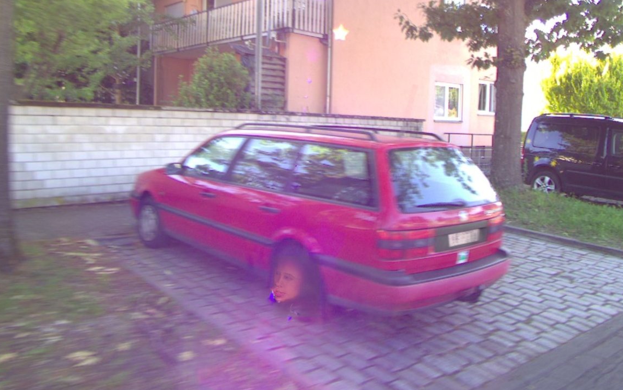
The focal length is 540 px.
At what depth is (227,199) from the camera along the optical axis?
4.98 meters

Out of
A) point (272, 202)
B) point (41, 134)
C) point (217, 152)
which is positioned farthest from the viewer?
point (41, 134)

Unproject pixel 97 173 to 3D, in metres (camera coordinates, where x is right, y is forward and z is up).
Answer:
(-3.21, 8.05, 0.31)

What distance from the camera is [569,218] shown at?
27.9 feet

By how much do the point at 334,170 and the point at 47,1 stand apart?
232 inches

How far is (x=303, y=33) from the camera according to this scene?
14.5 meters

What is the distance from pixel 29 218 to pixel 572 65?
21244 mm

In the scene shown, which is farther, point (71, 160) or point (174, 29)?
point (174, 29)

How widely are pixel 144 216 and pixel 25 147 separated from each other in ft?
7.80

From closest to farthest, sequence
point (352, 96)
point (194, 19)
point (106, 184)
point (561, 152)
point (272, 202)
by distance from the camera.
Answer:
point (272, 202) → point (106, 184) → point (561, 152) → point (352, 96) → point (194, 19)

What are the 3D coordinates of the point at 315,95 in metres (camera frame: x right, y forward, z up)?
(0.10, 15.03, 2.68)

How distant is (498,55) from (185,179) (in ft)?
21.6

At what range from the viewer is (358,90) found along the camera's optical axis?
52.0 ft

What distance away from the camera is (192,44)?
1768 centimetres

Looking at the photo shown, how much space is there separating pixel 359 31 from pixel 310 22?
1857 millimetres

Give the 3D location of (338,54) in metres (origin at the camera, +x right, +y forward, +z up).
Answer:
(0.75, 15.06, 3.81)

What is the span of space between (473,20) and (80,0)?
6708 mm

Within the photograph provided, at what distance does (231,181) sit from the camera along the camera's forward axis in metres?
4.97

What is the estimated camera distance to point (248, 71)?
1361 cm

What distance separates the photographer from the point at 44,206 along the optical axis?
7.62 metres

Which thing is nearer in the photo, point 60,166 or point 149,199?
point 149,199

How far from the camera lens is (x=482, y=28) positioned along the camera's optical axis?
11247 millimetres

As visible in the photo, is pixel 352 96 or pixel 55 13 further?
pixel 352 96
